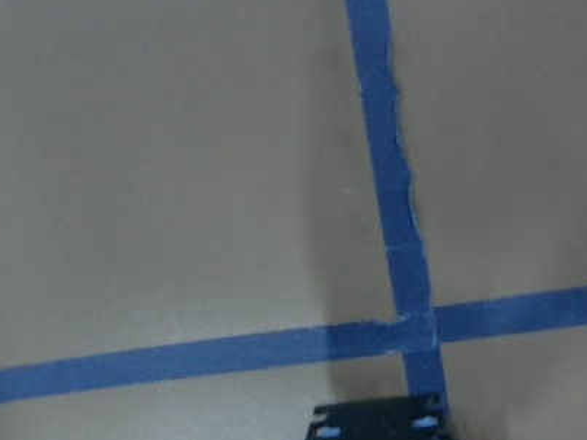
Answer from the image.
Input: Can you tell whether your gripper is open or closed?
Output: It looks closed.
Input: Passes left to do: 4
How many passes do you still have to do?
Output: I have 4 passes left to do.
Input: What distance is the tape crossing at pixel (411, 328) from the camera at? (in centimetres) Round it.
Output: 17 cm.
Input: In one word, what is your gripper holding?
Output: Nothing
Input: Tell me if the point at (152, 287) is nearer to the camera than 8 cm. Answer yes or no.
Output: No.
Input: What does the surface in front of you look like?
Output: It is a plain greyish-beige surface marked with strips of blue tape.
